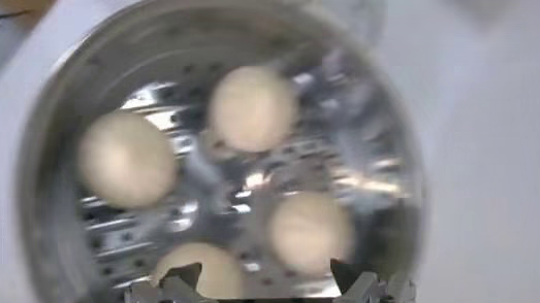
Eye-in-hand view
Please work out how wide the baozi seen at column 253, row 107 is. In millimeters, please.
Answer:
74 millimeters
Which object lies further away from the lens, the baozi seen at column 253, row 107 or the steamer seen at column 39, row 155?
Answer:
the baozi
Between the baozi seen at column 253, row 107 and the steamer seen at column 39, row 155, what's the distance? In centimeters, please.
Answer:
15.8 centimeters
